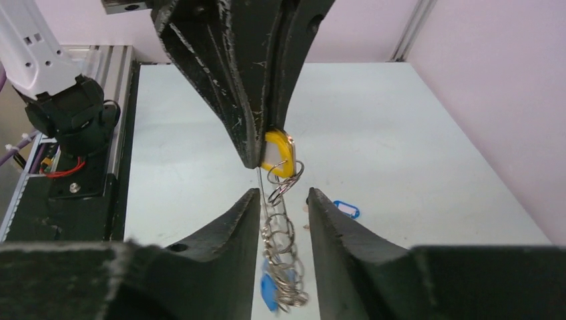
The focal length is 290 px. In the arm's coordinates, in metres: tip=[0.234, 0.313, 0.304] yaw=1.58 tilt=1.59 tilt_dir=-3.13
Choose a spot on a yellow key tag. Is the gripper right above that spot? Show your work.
Yellow key tag: at (279, 145)
Spot straight below the gripper: (284, 194)
Error right in the image: about -0.007 m
Error up in the image: about 0.006 m
Image right, in the arm's axes = (cos(yaw), sin(yaw)) = (cos(1.58), sin(1.58)) = (-0.009, 1.000)
Image up, in the arm's axes = (-sin(yaw), cos(yaw)) = (-1.000, -0.009)
Move = error right * image right + error up * image up = -0.007 * (-0.009, 1.000) + 0.006 * (-1.000, -0.009) = (-0.006, -0.007) m
Goal = tip + move = (0.234, 0.313) + (-0.006, -0.007) = (0.228, 0.306) m
Length of the move = sqrt((-0.006)^2 + (-0.007)^2) = 0.009 m
Lined up (within 0.02 m)? 0.009 < 0.02, so yes
